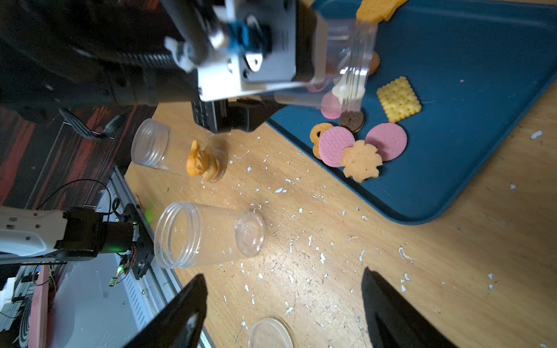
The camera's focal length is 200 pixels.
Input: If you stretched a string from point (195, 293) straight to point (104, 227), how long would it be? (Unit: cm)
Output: Roughly 46.4 centimetres
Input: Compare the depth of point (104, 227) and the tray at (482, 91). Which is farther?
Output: Point (104, 227)
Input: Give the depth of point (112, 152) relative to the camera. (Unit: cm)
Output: Roughly 63.0 centimetres
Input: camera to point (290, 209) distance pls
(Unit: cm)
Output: Roughly 27.0 centimetres
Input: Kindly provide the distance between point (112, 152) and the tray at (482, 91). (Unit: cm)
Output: Roughly 86.4 centimetres
